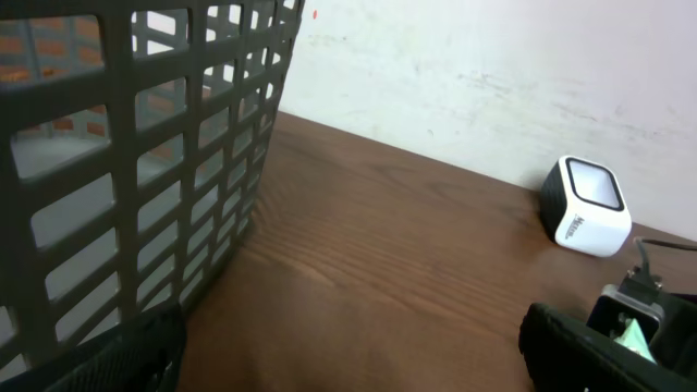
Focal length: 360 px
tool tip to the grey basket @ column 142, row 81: 94 millimetres
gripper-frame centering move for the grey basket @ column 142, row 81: 63 millimetres left, 57 millimetres up
